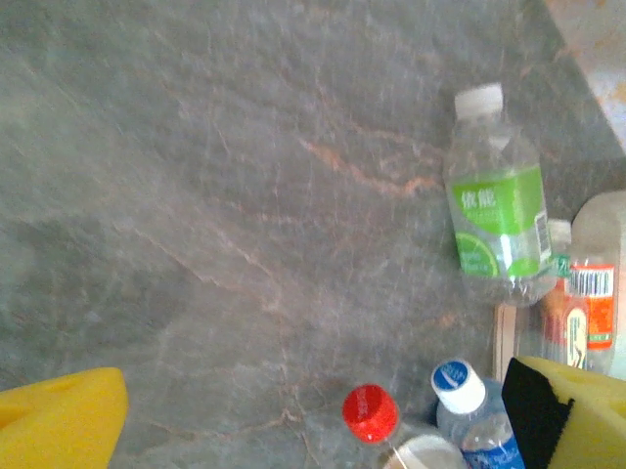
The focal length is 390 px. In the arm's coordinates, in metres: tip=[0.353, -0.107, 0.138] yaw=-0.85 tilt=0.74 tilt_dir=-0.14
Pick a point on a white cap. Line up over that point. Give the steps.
White cap: at (483, 100)
Where the gripper would land: (176, 305)
Gap right in the picture ≈ 0.202 m
Gap up in the picture ≈ 0.130 m
Picture right, in the arm's axes = (cos(yaw), sin(yaw)) = (cos(-0.85), sin(-0.85)) = (0.660, -0.751)
Picture up, in the arm's axes = (-sin(yaw), cos(yaw)) = (0.751, 0.660)
Move = gap right · picture right + gap up · picture up = 0.202 · (0.660, -0.751) + 0.130 · (0.751, 0.660) = (0.231, -0.066) m
Goal = tip + move = (0.353, -0.107) + (0.231, -0.066) = (0.584, -0.173) m
Length of the move = √(0.231² + (-0.066)²) = 0.240 m
Lined up already (within 0.02 m)? 0.240 ≥ 0.02, so no
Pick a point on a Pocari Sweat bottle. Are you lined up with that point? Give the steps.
Pocari Sweat bottle: at (472, 417)
Where the gripper would land: (176, 305)
Gap right in the picture ≈ 0.185 m
Gap up in the picture ≈ -0.091 m
Picture right, in the arm's axes = (cos(yaw), sin(yaw)) = (cos(-0.85), sin(-0.85)) = (0.660, -0.751)
Picture up, in the arm's axes = (-sin(yaw), cos(yaw)) = (0.751, 0.660)
Move = gap right · picture right + gap up · picture up = 0.185 · (0.660, -0.751) + (-0.091) · (0.751, 0.660) = (0.054, -0.199) m
Goal = tip + move = (0.353, -0.107) + (0.054, -0.199) = (0.407, -0.306) m
Length of the move = √(0.054² + (-0.199)²) = 0.206 m
Lined up (within 0.02 m)? 0.206 ≥ 0.02, so no
